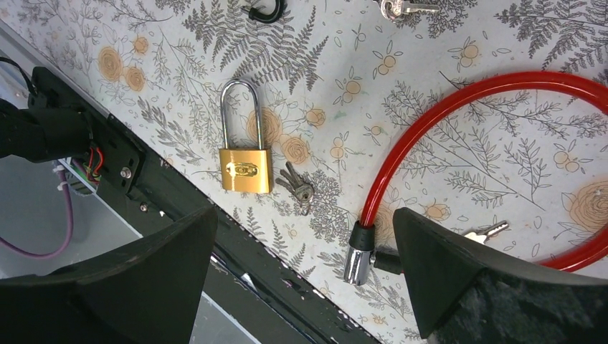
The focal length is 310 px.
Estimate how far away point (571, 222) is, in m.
0.240
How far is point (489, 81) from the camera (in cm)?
22.9
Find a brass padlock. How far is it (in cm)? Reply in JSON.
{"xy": [246, 168], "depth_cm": 31.7}
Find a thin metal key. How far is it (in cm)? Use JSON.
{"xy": [300, 189], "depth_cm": 31.3}
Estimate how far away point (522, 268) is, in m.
0.077
